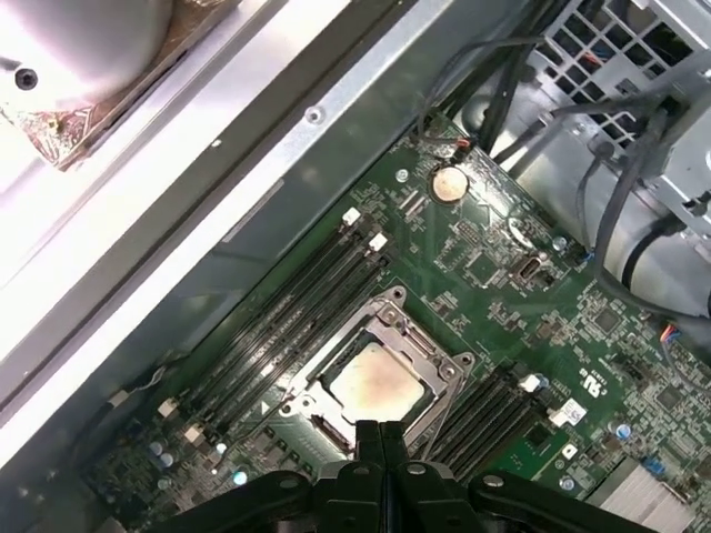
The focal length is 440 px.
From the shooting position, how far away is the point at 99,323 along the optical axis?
0.110 meters

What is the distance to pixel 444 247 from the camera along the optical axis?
0.851 ft

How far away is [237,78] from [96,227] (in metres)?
0.134

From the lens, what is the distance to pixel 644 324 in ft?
0.847

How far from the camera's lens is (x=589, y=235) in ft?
0.894

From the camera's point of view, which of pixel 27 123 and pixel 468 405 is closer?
pixel 468 405

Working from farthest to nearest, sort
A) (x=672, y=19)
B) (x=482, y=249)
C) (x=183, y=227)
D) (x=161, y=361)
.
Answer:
(x=482, y=249), (x=161, y=361), (x=672, y=19), (x=183, y=227)

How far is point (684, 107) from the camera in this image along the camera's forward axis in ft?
0.641

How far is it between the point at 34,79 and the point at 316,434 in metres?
0.264

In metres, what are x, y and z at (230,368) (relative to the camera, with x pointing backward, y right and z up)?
(-0.257, -0.071, -0.056)

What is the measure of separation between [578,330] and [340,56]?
21.9 cm

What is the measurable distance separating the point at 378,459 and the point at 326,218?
0.524ft

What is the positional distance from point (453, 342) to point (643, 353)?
113mm

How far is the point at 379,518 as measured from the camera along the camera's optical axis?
9.1 cm

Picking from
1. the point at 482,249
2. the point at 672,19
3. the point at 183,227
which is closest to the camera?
the point at 183,227

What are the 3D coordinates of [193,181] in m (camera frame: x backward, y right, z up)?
(-0.110, -0.040, 0.023)

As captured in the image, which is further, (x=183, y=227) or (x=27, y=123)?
(x=27, y=123)

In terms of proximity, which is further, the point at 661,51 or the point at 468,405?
the point at 468,405

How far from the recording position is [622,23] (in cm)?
20.1

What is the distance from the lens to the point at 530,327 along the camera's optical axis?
0.258 meters

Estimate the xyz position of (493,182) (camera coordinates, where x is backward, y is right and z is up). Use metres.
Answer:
(-0.260, 0.083, 0.053)

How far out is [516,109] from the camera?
278mm

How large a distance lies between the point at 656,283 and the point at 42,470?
34.6cm
